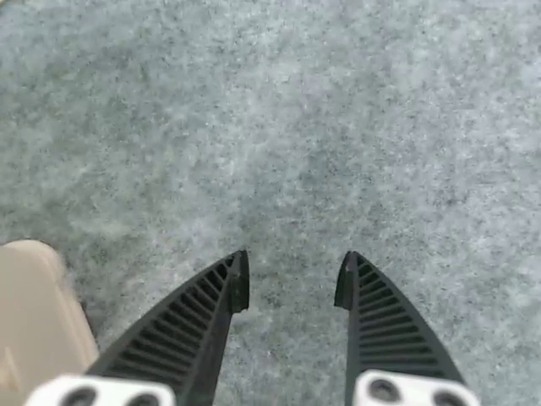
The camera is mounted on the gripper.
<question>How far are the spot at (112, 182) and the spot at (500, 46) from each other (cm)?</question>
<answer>18.4 cm</answer>
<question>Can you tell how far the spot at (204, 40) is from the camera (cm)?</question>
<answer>17.7 cm</answer>
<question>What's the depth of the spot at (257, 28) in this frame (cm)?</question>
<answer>17.9 cm</answer>
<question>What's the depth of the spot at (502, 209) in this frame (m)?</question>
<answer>0.160 m</answer>
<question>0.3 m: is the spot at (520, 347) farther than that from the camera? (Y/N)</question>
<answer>N</answer>
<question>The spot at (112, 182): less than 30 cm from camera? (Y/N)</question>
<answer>Y</answer>
